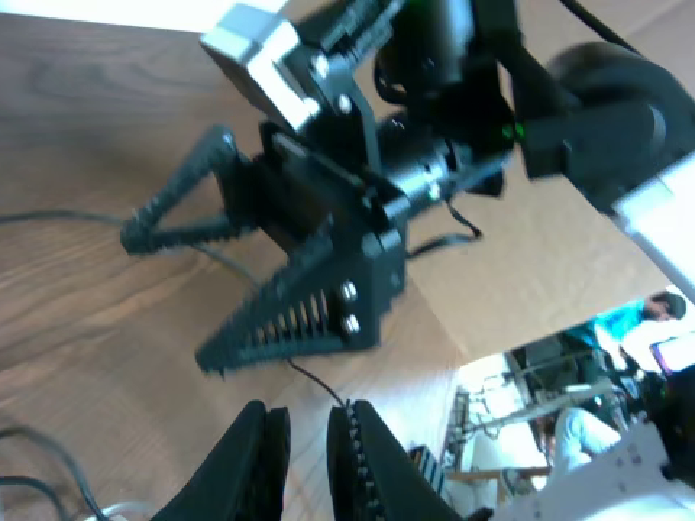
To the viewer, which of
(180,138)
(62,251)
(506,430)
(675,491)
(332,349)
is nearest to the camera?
(332,349)

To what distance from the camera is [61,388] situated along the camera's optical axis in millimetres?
353

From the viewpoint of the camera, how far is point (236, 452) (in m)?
0.069

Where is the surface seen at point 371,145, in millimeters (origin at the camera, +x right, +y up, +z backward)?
(10, 49, -203)

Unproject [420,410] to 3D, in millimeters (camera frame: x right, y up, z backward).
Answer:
(119, -249, -792)

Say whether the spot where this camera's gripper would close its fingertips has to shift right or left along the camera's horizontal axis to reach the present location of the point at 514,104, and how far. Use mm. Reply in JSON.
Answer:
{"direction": "right", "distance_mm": 92}

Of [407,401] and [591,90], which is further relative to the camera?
[407,401]

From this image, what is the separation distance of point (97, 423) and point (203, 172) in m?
0.254

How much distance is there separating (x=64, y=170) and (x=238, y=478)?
1.590 ft

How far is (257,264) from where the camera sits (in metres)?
0.625

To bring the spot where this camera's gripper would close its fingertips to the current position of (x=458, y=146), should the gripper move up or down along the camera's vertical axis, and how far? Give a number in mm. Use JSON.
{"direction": "up", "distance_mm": 92}

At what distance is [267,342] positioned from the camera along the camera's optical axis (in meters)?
0.189

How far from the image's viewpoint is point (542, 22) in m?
0.767

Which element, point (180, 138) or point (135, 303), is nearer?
point (135, 303)

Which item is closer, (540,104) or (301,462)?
(540,104)

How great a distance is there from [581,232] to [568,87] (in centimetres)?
72.4

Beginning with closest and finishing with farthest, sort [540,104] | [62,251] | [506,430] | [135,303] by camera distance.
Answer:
1. [540,104]
2. [62,251]
3. [135,303]
4. [506,430]

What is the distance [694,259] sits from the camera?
257mm

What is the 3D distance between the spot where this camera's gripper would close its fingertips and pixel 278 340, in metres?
0.099

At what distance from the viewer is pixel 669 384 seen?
0.366m

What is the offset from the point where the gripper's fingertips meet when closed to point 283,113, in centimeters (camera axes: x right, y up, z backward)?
(-1.6, 8.9, -8.0)

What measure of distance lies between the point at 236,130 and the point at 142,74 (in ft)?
0.546

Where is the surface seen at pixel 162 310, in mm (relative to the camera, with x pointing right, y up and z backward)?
(-189, -51, -467)

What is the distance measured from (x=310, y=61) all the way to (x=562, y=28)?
751mm

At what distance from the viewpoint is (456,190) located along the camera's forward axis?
0.847 ft

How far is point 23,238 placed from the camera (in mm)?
383
